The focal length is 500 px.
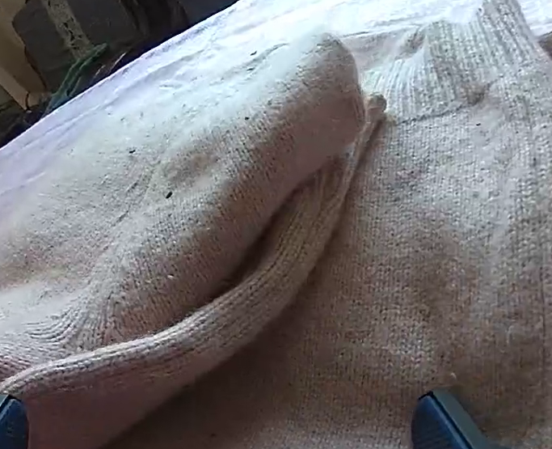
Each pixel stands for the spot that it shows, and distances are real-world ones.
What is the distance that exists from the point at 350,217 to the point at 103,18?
1569mm

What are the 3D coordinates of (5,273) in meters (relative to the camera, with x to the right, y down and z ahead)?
(-0.113, 0.020, 0.187)

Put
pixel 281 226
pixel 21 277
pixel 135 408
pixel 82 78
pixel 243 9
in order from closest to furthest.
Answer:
pixel 135 408
pixel 281 226
pixel 21 277
pixel 243 9
pixel 82 78

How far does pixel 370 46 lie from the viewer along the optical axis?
254mm

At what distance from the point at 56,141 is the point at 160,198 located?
1.483ft

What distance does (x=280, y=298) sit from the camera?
0.468 ft

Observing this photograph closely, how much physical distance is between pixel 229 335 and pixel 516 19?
0.154 metres

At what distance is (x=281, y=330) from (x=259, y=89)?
0.079m

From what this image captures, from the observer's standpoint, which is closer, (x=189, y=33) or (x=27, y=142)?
(x=189, y=33)

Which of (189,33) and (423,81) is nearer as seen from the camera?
(423,81)

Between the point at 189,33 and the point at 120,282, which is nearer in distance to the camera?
the point at 120,282

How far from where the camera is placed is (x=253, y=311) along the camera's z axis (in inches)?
5.45

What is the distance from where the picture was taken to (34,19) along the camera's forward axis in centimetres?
156.4

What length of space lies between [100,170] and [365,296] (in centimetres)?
12.1

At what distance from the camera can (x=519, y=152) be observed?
131mm

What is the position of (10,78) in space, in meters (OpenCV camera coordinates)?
(-1.160, -0.674, 1.924)

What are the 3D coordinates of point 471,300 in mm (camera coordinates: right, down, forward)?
(49, 18, 117)

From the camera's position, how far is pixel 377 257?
144 mm

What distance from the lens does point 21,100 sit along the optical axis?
1973 mm

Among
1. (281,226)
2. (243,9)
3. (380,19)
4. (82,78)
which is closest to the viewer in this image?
(281,226)

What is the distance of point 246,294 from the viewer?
14.0cm

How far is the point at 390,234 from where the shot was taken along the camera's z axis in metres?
0.147
